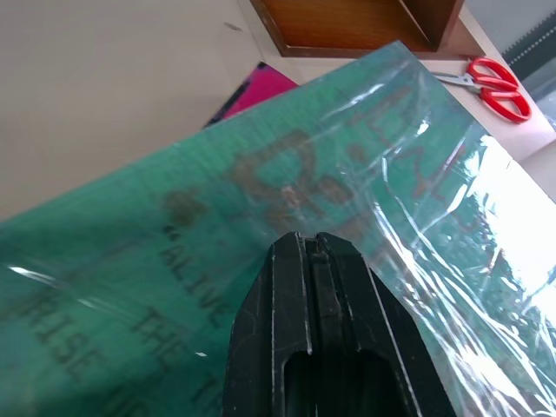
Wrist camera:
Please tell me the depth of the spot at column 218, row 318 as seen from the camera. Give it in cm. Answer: about 8.5 cm
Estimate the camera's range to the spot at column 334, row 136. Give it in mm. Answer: about 124 mm
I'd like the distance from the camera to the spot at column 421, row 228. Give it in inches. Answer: about 5.0 in
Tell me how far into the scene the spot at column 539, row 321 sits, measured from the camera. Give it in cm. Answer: about 12.9 cm
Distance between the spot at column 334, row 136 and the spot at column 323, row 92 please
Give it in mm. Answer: about 21 mm
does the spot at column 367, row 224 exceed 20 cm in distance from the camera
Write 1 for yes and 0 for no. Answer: 0
